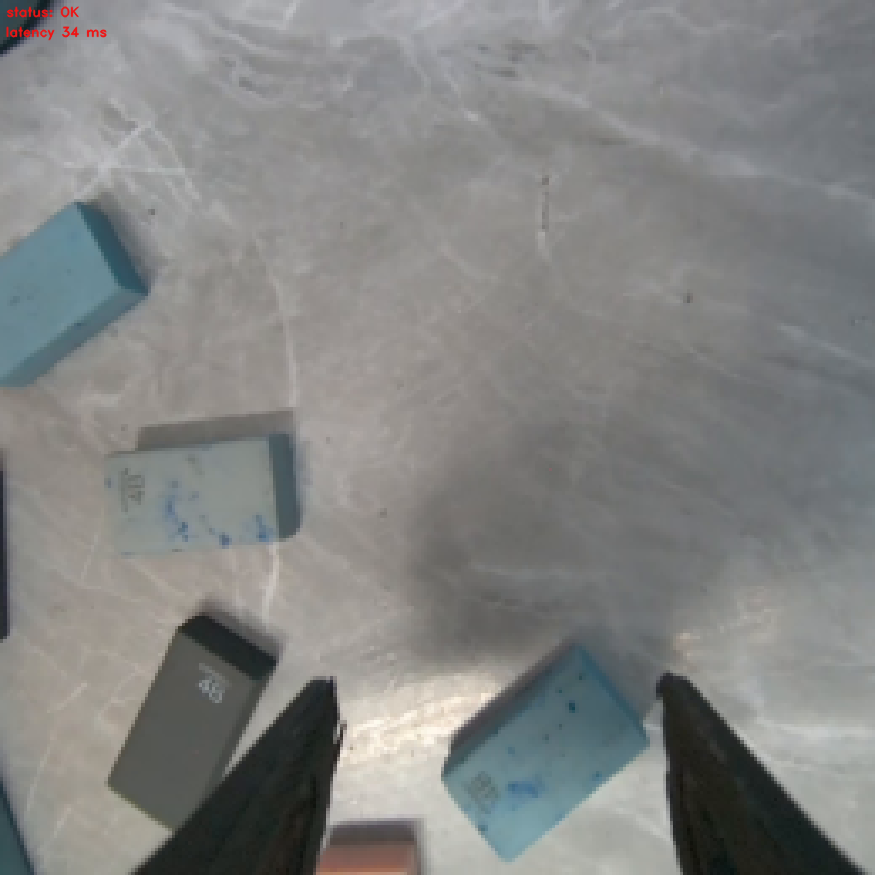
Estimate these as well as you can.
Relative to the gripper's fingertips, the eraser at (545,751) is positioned 1.0 cm right, 2.2 cm down and 0.6 cm forward.
